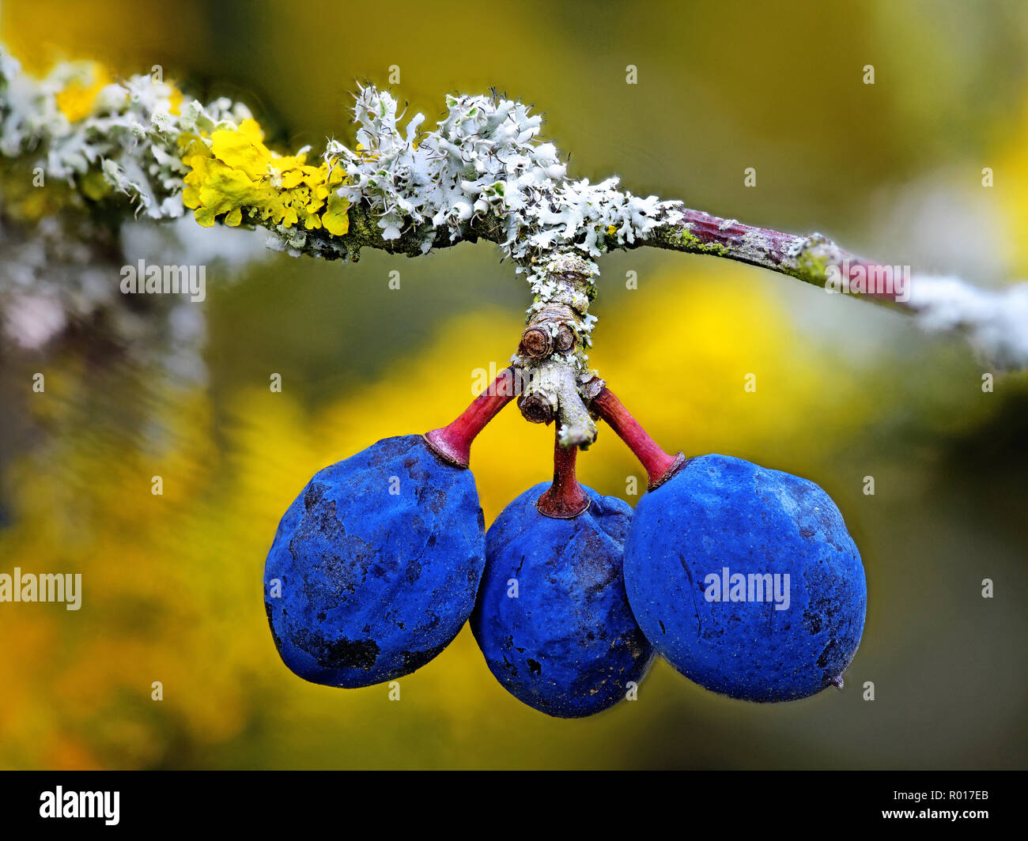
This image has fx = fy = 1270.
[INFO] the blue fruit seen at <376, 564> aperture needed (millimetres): 12
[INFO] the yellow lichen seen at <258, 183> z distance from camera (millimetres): 65
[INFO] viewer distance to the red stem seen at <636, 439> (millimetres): 61
